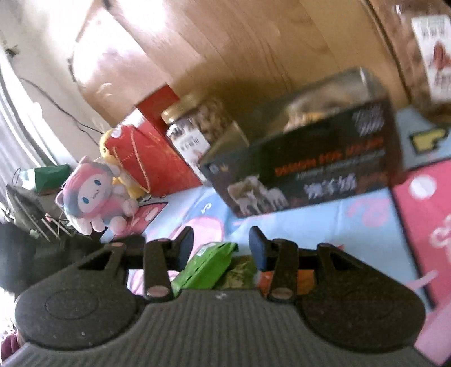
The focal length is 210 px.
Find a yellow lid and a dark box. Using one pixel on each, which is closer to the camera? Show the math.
Yellow lid: at (188, 102), depth ≈ 29.6 cm
Dark box: at (267, 165), depth ≈ 18.3 cm
Depths: 18.3 < 29.6
Answer: dark box
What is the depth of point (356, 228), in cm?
13.8
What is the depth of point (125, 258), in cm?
7.8
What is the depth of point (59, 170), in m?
0.712
